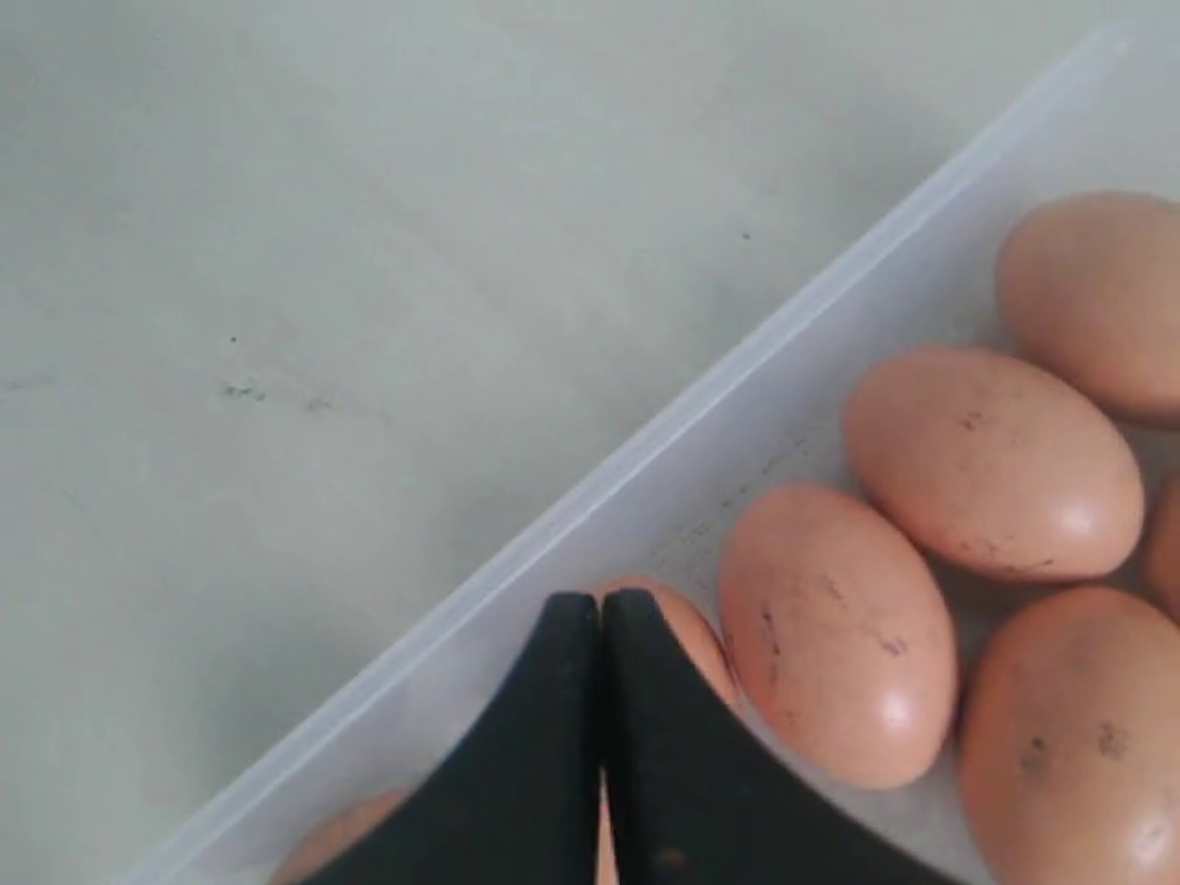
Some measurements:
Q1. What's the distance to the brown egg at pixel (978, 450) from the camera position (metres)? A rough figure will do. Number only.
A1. 0.16

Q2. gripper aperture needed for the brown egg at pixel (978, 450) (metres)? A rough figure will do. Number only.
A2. 0.04

